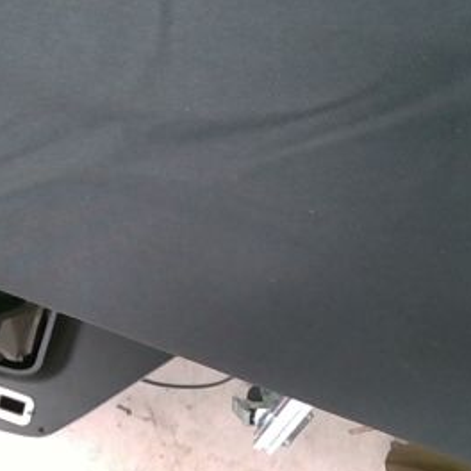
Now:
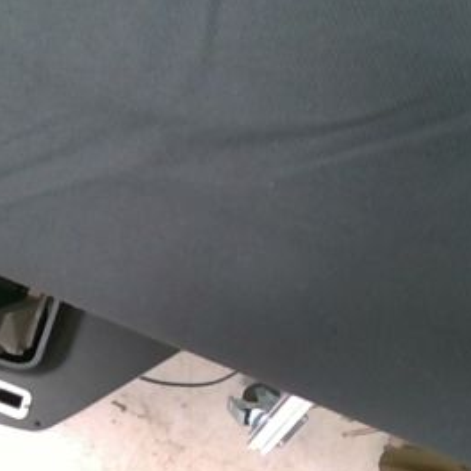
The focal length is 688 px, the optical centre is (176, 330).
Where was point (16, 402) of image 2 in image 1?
[19, 409]
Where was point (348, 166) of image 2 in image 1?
[312, 156]
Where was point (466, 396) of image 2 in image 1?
[446, 387]
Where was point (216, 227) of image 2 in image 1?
[183, 222]
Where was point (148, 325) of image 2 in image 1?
[122, 326]
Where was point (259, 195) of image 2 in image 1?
[224, 188]
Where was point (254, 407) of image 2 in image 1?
[258, 407]
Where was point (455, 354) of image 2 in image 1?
[433, 343]
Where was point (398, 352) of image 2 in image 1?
[375, 343]
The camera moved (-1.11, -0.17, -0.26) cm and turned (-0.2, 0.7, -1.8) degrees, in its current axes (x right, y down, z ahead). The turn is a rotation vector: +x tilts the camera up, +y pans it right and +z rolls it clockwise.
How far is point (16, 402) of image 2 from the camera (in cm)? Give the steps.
In image 1: (19, 409)
Lens distortion: small
Corrected for the turn = (19, 409) rotated by (0.2, -0.7, 1.8) degrees = (8, 402)
Parallax in x = 8 - 16 = -8 px, too small to triangulate
Depth by eye ≈ 99.9 cm
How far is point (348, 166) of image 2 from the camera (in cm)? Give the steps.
In image 1: (312, 156)
Lens distortion: small
Corrected for the turn = (312, 156) rotated by (0.2, -0.7, 1.8) degrees = (309, 158)
Parallax in x = 309 - 348 = -39 px
Pixels from centre = 309 - 176 = 133 px
Depth = (focal length * move right - pixels from centre * move ahead) / parallax = (688 * (-1.11) - 133 * (-0.26)) / (-39) = (-763.68 - (-34.58)) / (-39) = -729.1 / (-39) = 18.7 cm
